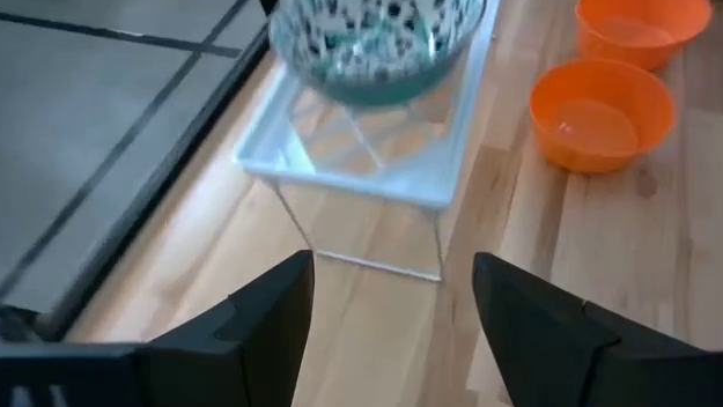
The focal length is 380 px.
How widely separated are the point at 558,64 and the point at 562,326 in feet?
1.556

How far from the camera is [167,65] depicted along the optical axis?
192.1 centimetres

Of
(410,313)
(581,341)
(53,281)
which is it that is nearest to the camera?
(581,341)

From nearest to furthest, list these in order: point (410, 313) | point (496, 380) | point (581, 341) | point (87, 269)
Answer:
point (581, 341) → point (496, 380) → point (410, 313) → point (87, 269)

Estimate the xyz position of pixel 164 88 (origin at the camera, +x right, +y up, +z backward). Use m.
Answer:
(-0.960, 0.562, -1.837)

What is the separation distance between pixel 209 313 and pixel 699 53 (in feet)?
1.896

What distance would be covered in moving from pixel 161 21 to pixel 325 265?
2335 mm

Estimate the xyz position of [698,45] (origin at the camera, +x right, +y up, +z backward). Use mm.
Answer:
(391, 183, -428)

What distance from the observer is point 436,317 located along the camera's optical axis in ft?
1.058

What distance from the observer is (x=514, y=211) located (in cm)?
36.2

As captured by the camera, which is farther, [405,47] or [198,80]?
[198,80]

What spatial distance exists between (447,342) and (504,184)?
16.9cm

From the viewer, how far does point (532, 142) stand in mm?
399

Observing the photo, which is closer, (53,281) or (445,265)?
(445,265)

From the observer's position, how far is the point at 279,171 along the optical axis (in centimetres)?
23.0

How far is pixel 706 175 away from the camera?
347mm

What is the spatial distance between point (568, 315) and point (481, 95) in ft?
1.371

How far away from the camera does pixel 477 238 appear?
354mm

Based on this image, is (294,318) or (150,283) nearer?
(294,318)

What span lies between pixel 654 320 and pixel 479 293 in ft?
0.942

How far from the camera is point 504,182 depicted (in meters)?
0.380

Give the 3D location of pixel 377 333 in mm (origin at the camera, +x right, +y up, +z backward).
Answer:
(14, -113, -324)

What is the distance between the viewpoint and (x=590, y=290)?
0.313m
